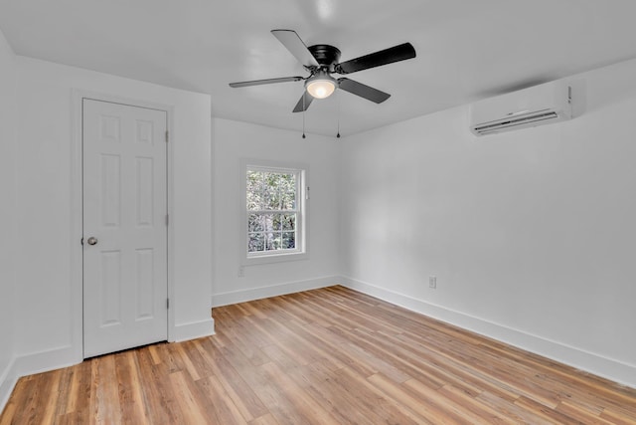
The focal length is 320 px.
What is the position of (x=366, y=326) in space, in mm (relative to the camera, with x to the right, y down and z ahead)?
(511, 1213, 3379)

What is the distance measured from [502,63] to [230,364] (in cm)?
319

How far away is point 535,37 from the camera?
208 centimetres

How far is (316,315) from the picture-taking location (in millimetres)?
3732

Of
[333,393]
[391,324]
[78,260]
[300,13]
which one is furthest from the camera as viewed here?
[391,324]

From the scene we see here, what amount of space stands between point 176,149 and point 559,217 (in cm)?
347

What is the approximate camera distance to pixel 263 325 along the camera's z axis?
11.1ft

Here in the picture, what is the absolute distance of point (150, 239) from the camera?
291 cm

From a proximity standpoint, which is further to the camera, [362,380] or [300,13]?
[362,380]

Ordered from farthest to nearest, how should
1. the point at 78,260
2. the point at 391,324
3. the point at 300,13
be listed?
the point at 391,324 > the point at 78,260 > the point at 300,13

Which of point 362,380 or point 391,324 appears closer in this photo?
point 362,380

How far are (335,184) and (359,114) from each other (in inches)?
59.4

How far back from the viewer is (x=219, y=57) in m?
2.38

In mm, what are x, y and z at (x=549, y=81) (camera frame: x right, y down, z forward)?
(1980, -1124, 2729)

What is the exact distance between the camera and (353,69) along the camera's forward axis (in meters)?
2.05

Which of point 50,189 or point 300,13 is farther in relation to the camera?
point 50,189

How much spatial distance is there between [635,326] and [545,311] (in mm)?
574

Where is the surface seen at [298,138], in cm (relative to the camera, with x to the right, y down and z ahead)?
(-29, -109, 471)

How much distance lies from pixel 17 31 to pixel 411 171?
12.2 feet

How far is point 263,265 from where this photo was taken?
4.41 meters

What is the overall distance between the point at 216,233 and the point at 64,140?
186 centimetres

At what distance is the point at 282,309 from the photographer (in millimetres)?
3939

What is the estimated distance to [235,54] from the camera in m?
2.32
